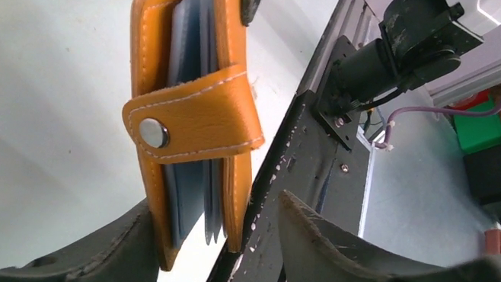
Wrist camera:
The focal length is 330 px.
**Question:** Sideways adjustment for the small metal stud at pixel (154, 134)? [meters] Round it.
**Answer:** 0.02 m to the left, roughly.

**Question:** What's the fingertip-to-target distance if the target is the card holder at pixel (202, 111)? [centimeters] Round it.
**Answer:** Around 7 cm to the card holder at pixel (202, 111).

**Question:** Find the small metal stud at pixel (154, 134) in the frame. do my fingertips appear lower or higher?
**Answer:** The fingertips are lower in the frame.

